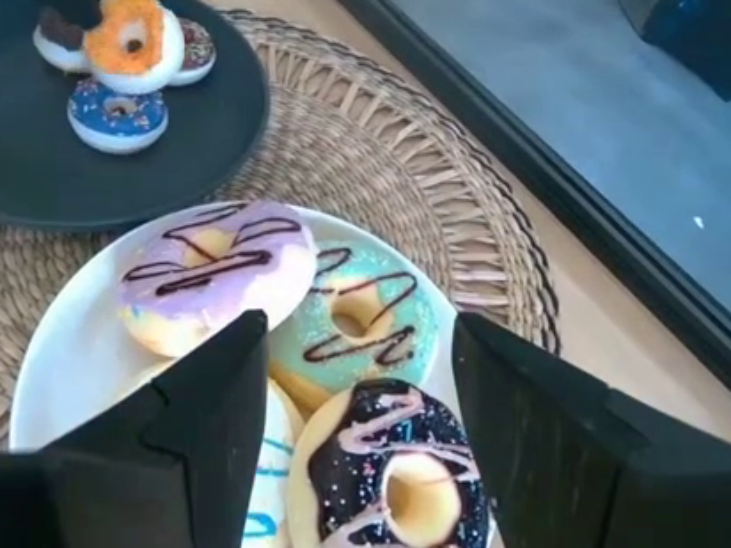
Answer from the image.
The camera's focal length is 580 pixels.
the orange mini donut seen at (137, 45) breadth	4 cm
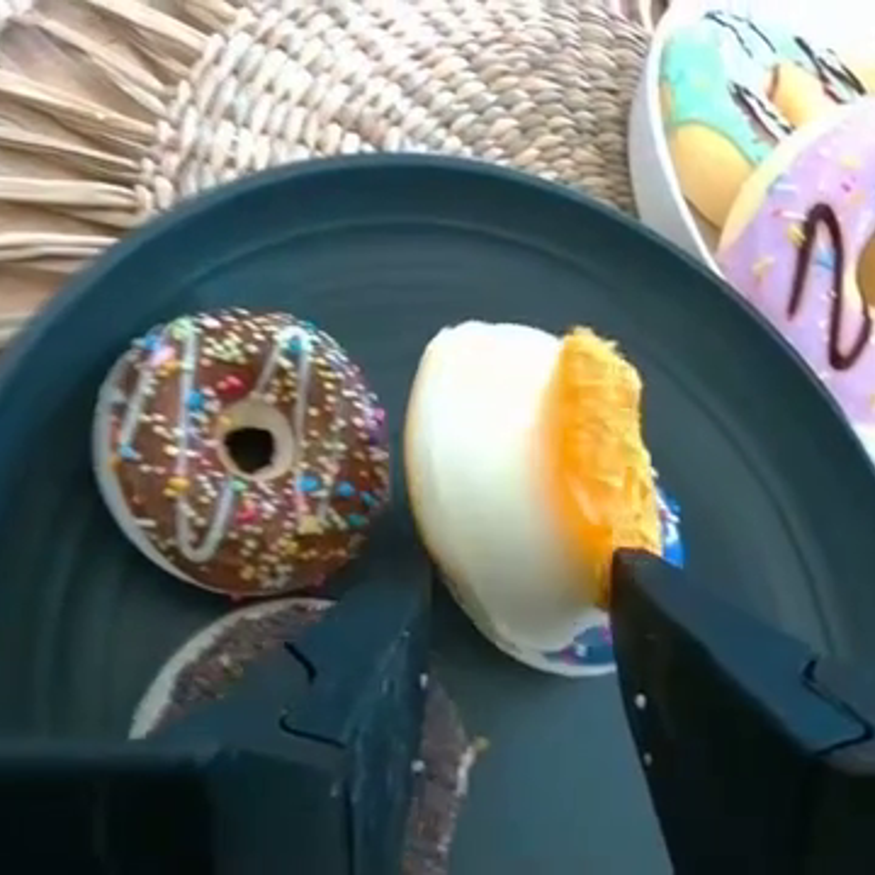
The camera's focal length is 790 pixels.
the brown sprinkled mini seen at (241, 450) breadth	5 cm
